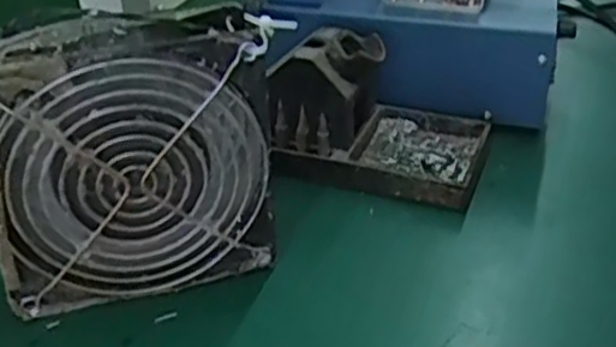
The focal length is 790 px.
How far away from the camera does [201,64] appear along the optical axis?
324 millimetres

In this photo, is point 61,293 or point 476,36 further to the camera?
point 476,36

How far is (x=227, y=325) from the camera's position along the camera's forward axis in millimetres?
349

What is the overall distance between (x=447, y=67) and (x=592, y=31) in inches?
7.54

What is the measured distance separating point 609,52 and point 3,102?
44.9 centimetres

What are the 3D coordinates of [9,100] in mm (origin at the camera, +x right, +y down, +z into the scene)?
(-113, -28, 305)

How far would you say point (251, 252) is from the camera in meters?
0.38

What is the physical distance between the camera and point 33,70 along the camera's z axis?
303 millimetres

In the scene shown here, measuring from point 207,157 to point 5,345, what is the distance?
0.12 meters

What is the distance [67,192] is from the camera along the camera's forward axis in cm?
33.0

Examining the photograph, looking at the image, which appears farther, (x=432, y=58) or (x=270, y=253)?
(x=432, y=58)

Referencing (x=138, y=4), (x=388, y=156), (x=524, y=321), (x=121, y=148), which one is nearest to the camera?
(x=121, y=148)

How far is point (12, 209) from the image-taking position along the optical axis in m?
0.33

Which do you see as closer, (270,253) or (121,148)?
(121,148)

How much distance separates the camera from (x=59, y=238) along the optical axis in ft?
1.11

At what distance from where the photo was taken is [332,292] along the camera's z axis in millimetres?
368

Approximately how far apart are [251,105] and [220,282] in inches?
3.48

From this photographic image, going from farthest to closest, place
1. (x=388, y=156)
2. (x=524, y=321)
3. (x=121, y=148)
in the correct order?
1. (x=388, y=156)
2. (x=524, y=321)
3. (x=121, y=148)

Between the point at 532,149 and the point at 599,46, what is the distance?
18.0 centimetres

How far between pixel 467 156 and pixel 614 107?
0.14m

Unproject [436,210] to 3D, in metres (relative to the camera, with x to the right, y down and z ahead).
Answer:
(0.069, 0.020, 0.419)

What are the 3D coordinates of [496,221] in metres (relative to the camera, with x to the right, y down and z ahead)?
(0.101, 0.026, 0.419)

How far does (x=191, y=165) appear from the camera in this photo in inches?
13.39
